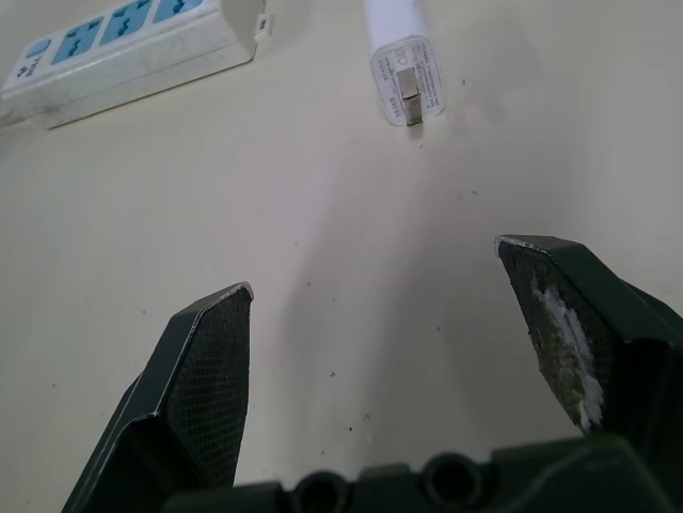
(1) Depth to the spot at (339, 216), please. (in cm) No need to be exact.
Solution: 15
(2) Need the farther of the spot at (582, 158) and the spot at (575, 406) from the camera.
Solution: spot at (582, 158)
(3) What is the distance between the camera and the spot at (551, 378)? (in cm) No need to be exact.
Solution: 8
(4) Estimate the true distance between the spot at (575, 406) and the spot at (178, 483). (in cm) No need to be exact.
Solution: 7
